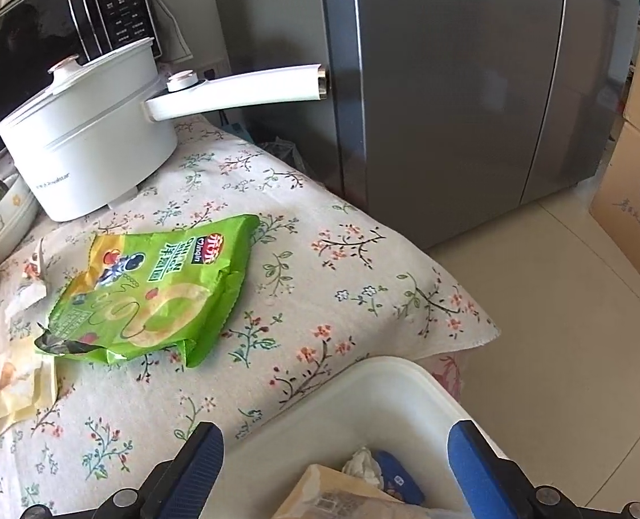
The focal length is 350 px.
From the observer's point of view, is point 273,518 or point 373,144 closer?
point 273,518

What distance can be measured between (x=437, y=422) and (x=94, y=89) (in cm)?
45.9

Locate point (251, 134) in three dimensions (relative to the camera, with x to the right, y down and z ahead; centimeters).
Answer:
(-18.2, -34.2, 89.6)

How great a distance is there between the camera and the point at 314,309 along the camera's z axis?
0.23m

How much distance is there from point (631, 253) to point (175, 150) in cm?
98.5

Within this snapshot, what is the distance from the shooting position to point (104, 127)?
1.051 feet

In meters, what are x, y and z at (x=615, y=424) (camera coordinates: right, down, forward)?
(0.504, 0.248, 0.388)

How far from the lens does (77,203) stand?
1.163 ft

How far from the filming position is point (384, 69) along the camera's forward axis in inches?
14.14

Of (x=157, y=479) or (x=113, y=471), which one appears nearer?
(x=157, y=479)

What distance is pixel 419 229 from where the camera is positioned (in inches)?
22.66

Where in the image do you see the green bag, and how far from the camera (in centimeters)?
(152, 297), 24.7 centimeters

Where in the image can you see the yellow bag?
(3, 388)

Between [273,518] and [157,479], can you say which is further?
[273,518]

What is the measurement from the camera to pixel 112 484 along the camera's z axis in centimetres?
15.7

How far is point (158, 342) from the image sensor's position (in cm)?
20.0

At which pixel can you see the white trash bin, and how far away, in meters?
(380, 382), 0.256 meters

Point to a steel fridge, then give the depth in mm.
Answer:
(448, 75), 399 mm

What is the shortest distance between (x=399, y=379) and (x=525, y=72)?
53.0cm

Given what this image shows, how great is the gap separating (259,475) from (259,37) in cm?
67.6

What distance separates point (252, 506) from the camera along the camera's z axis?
0.887ft
